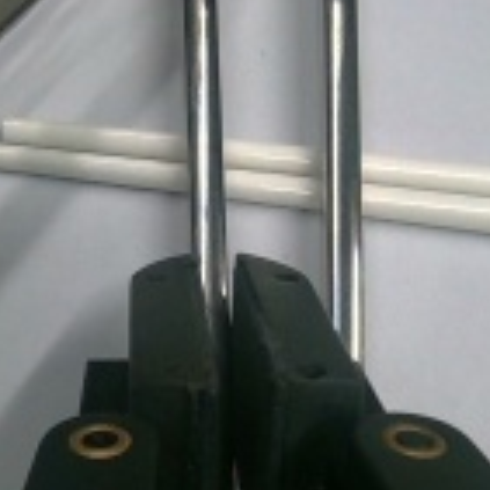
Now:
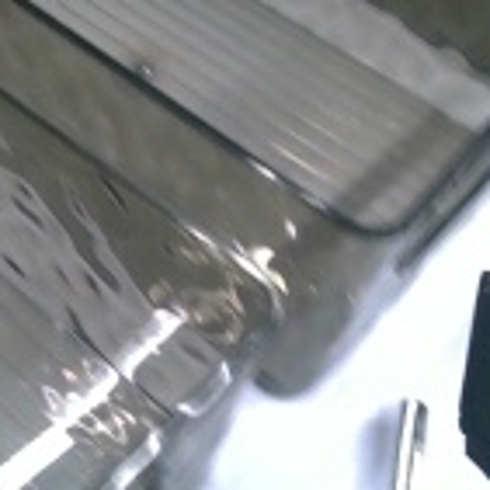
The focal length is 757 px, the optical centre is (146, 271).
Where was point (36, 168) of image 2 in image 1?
out of view
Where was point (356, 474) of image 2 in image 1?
out of view
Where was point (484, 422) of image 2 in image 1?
on the gripper
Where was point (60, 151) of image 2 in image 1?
out of view
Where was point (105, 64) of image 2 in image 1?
out of view
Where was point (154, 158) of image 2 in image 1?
out of view
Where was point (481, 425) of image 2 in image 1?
on the gripper
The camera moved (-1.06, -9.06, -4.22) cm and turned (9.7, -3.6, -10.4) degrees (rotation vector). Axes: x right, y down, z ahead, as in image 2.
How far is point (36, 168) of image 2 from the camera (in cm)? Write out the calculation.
Same point in image 1: out of view, so can't triangulate
Estimated depth ≈ 18.1 cm
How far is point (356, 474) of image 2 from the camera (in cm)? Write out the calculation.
Same point in image 1: out of view, so can't triangulate
Estimated depth ≈ 20.7 cm
